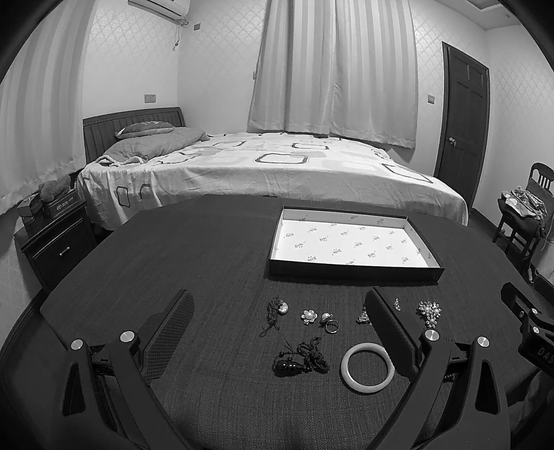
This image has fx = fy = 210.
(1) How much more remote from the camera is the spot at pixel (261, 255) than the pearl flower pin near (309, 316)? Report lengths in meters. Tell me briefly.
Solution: Something like 0.134 m.
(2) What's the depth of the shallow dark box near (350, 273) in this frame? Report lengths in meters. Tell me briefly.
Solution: Depth: 0.332 m.
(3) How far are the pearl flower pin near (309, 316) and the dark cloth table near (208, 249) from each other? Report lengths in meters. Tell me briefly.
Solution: Roughly 0.250 m in a straight line.
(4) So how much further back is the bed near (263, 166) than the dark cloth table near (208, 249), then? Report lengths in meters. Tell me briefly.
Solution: The bed near (263, 166) is 0.342 m farther back.
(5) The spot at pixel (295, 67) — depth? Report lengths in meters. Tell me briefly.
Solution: It's roughly 1.533 m from the lens.
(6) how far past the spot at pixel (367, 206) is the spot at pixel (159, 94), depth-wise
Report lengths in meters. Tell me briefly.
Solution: It's 0.898 m farther away.
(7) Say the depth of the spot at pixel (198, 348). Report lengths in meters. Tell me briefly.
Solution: About 0.228 m.
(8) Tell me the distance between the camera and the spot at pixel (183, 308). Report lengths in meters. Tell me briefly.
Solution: Close to 0.096 m.
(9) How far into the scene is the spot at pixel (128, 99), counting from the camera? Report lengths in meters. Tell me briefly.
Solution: 1.210 m from the camera.
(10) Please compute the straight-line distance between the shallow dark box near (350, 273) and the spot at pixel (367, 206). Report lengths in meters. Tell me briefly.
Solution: The distance is about 0.413 m.
